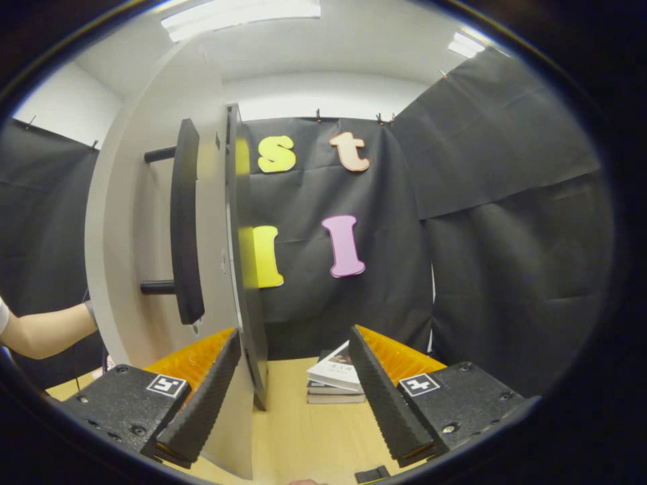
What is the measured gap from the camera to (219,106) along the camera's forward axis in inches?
14.04

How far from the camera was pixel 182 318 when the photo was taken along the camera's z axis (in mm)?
85

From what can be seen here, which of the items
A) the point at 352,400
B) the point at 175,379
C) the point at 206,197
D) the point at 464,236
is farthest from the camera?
the point at 464,236

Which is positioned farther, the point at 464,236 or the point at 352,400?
the point at 464,236

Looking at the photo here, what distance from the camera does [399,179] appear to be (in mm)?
1004

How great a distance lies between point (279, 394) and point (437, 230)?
987 mm

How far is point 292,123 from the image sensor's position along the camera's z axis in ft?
3.38

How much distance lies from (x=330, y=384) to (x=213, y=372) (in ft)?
2.05

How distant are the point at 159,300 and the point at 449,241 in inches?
39.04

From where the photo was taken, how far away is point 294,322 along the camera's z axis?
0.88m

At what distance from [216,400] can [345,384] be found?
0.60m

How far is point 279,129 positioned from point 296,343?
4.040 feet

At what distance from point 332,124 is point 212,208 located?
1.06 metres

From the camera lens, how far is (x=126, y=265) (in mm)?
78

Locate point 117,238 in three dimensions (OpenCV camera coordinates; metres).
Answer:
(-0.103, -0.004, 0.072)

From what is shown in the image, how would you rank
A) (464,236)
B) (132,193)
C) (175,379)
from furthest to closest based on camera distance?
1. (464,236)
2. (132,193)
3. (175,379)

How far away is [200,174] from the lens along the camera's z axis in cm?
24.7

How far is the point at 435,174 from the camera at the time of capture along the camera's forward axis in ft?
2.80

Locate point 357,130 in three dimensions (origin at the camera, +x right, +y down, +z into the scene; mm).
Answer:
(215, -716, 1065)

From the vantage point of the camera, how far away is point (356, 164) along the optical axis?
1.01m

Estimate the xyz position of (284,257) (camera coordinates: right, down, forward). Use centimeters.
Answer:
(-16.8, 7.4, 91.3)

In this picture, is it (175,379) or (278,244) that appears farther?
(278,244)

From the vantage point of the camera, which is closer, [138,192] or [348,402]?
[138,192]
